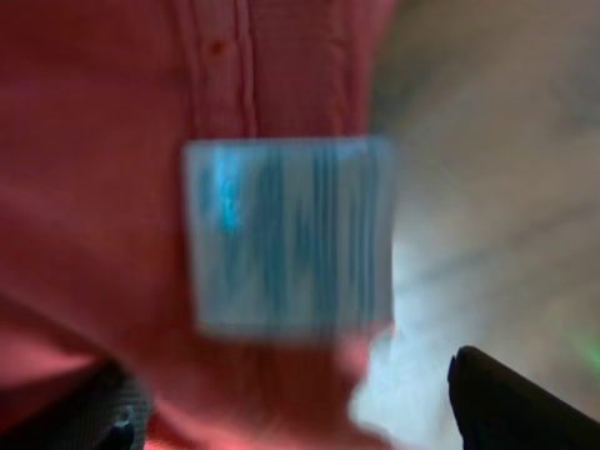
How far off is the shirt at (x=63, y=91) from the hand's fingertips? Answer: Around 8.6 centimeters to the shirt at (x=63, y=91).
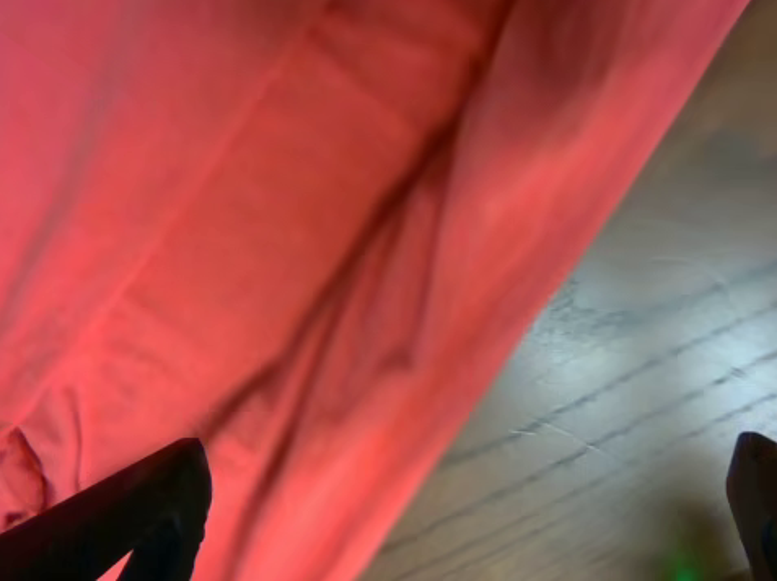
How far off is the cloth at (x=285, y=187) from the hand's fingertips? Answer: Around 14.2 centimeters to the cloth at (x=285, y=187).
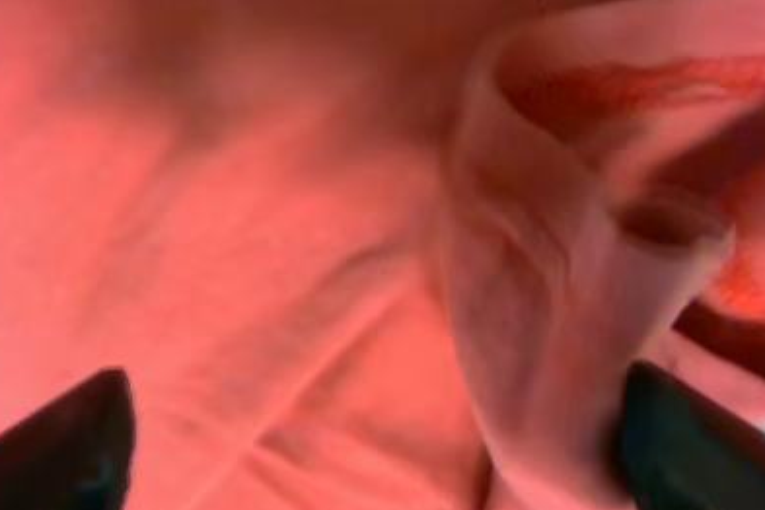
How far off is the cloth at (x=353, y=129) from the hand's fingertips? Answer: Around 5.9 centimeters to the cloth at (x=353, y=129).
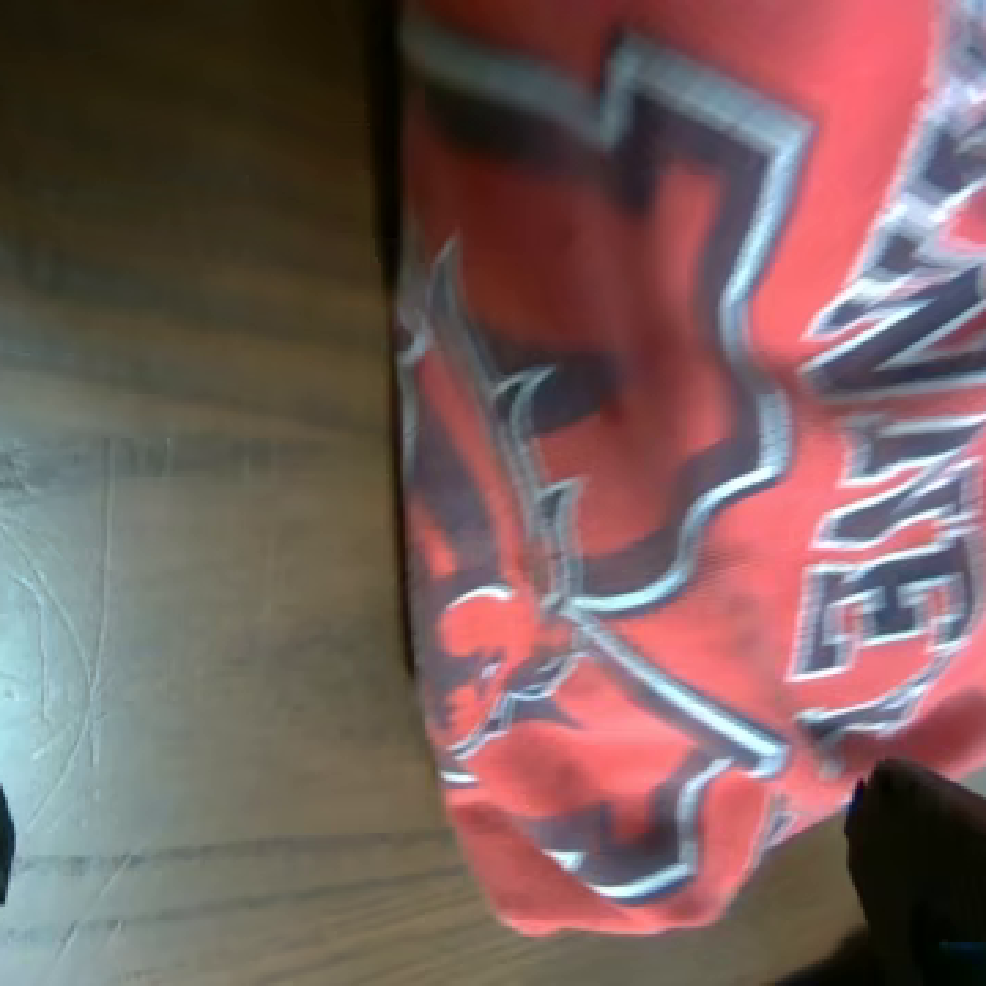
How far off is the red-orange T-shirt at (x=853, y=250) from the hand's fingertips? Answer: Around 8.8 centimeters to the red-orange T-shirt at (x=853, y=250).
